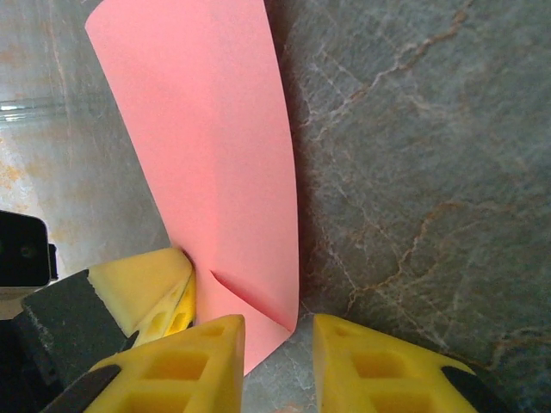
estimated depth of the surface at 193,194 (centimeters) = 13.4
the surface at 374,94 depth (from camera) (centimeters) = 6.7
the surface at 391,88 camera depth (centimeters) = 6.4
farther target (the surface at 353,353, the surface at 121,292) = surface at 121,292
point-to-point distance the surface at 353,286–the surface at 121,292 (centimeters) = 9.6
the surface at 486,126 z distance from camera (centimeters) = 5.4
